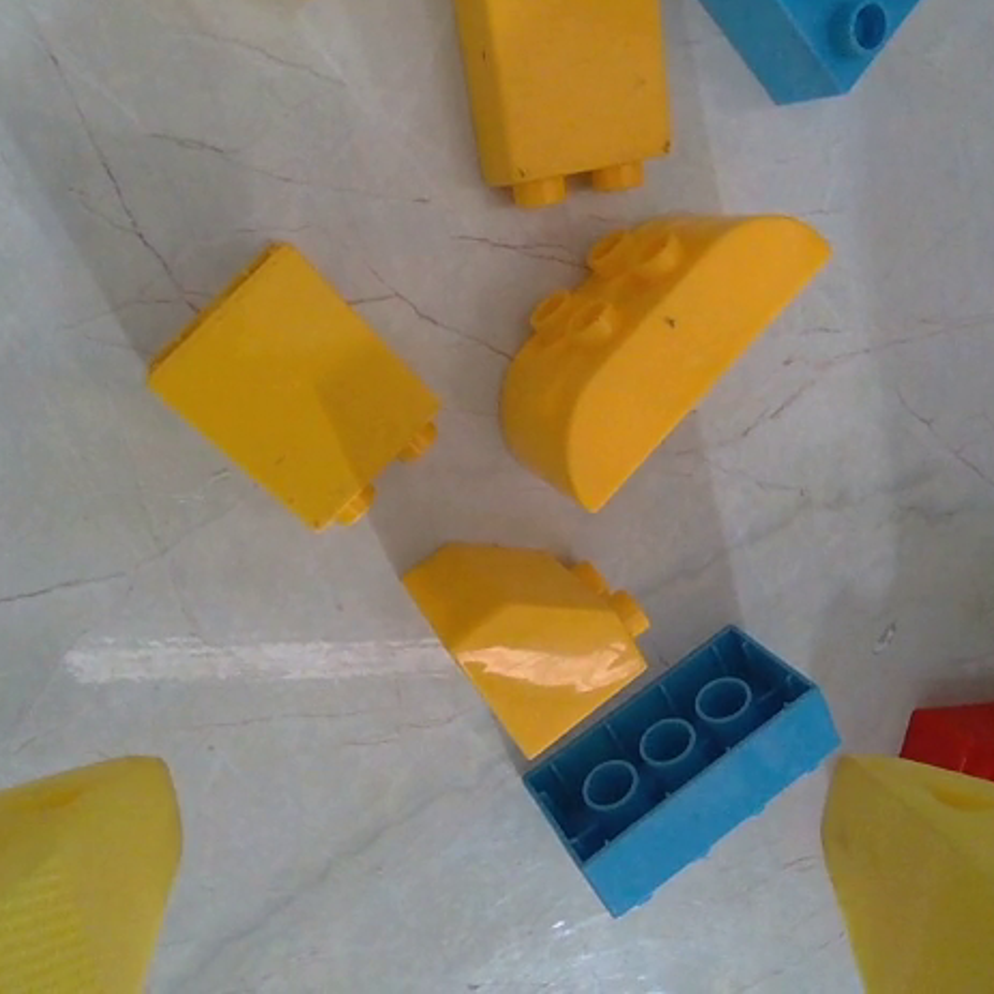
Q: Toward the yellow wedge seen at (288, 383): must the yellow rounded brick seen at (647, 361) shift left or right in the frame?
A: left
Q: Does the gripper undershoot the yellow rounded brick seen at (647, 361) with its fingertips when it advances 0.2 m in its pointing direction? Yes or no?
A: no
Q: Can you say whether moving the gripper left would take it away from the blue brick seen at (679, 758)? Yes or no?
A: yes
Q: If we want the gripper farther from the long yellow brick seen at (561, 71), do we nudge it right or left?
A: left
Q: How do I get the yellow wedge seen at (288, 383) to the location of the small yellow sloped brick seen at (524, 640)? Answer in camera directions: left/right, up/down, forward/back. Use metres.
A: 0.039 right, then 0.044 down, then 0.011 forward
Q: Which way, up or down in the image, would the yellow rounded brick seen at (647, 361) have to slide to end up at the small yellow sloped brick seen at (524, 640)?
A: down
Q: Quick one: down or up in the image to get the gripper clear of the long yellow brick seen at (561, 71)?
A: down
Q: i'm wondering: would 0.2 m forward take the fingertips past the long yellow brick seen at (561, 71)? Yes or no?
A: yes
